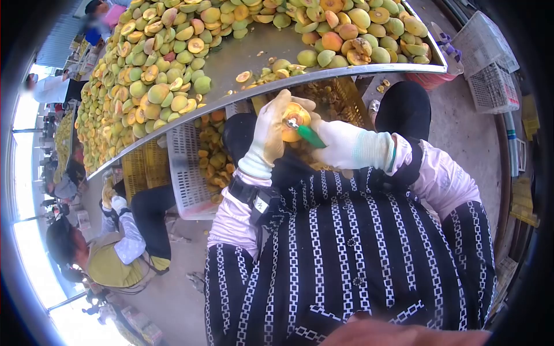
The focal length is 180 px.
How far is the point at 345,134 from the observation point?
0.22 m

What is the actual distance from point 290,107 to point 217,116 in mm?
686

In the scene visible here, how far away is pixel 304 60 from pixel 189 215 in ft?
2.42

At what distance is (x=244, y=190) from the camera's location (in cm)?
28.2

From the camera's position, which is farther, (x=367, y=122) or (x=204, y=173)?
(x=204, y=173)

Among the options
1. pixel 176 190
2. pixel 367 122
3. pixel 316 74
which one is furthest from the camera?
pixel 176 190

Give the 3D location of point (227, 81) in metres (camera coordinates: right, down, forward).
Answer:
(-0.147, -0.287, 0.482)

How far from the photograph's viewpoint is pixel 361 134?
0.699 feet

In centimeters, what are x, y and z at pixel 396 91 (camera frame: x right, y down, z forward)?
(30.0, -20.3, 32.5)

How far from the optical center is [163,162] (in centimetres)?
97.4

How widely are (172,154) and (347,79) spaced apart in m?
0.78

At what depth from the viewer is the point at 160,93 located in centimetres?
43.7

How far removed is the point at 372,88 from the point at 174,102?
0.88m

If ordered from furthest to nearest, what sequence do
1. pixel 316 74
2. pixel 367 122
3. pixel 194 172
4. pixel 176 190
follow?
pixel 194 172 → pixel 176 190 → pixel 367 122 → pixel 316 74

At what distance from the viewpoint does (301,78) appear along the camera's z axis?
368 millimetres

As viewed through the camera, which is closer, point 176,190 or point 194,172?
point 176,190

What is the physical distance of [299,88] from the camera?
0.79 m

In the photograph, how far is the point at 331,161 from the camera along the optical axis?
23.6 centimetres

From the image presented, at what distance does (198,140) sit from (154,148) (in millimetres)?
324

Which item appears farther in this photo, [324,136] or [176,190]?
[176,190]

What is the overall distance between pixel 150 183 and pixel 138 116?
46.2 cm

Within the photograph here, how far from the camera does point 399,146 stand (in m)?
0.18

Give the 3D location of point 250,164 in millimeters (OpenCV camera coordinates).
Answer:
(-39, -14, 279)
